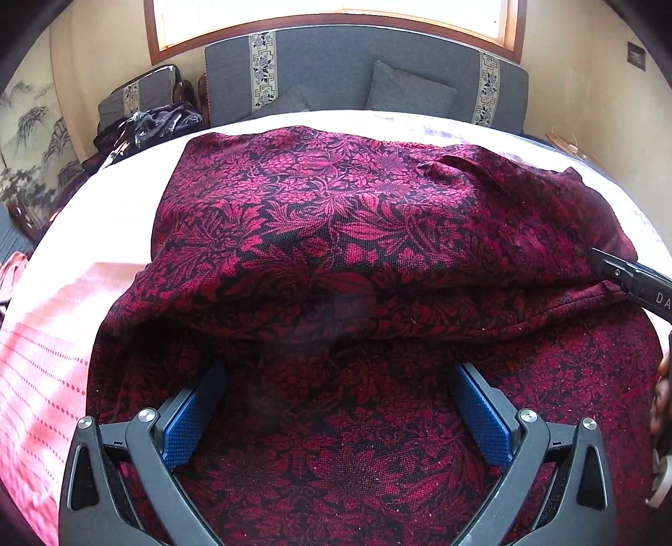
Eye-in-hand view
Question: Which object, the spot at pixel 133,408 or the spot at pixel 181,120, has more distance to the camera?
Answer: spot at pixel 181,120

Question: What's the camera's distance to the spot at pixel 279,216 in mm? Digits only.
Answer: 98

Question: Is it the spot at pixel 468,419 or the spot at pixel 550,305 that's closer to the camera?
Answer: spot at pixel 468,419

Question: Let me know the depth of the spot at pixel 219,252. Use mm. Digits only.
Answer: 88

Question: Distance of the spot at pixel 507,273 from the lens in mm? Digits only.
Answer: 103

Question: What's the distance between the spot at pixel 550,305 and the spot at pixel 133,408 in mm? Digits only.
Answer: 219

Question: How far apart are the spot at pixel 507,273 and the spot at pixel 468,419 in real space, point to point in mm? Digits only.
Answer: 69

